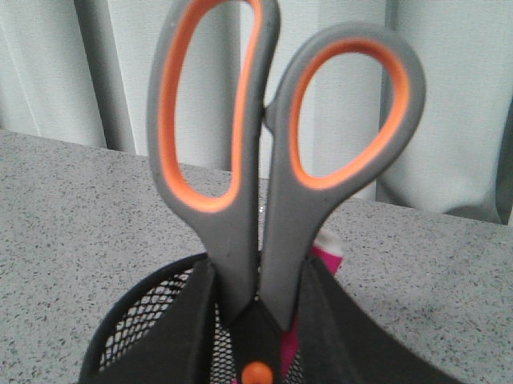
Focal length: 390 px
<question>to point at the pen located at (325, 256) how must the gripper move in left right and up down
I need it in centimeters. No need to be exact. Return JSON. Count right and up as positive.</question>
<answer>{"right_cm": 2, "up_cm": 1}</answer>
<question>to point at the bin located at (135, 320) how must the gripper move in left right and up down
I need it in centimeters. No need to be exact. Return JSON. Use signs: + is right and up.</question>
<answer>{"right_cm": -4, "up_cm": -2}</answer>
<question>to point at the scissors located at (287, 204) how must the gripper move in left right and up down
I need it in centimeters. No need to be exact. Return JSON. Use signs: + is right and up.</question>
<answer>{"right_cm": 1, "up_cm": 3}</answer>
